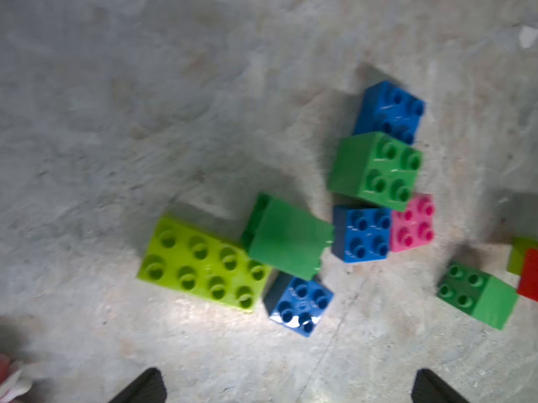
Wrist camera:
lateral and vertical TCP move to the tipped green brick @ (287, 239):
left: 1 mm, up: 21 mm
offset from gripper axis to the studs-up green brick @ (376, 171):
right: 45 mm, up: 51 mm
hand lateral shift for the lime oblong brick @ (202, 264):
left: 45 mm
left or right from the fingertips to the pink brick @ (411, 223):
right
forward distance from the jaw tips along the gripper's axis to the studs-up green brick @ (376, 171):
71 mm
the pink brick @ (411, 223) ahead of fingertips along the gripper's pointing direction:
93 mm
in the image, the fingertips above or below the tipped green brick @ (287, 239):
below
